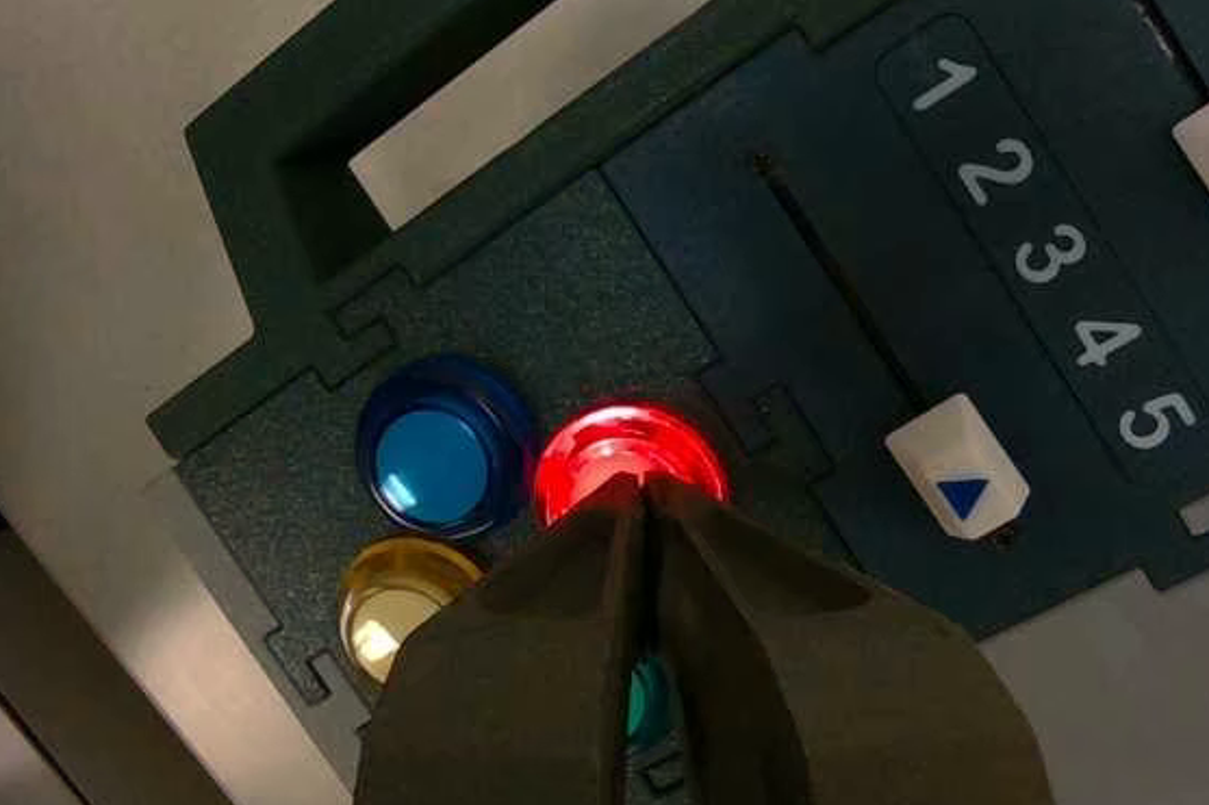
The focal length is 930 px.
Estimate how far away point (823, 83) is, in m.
0.14
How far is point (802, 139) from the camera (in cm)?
14.0
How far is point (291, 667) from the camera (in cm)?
17.7
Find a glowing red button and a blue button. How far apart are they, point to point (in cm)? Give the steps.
Glowing red button: pixel (615, 454), depth ≈ 14.8 cm
Blue button: pixel (435, 458), depth ≈ 15.3 cm
Offset across the image ≈ 3.0 cm
Depth offset = 15.3 − 14.8 = 0.5 cm
Straight-line distance = √(offset across the image² + depth offset²) = √(3.0² + 0.5²) = 3.0 cm
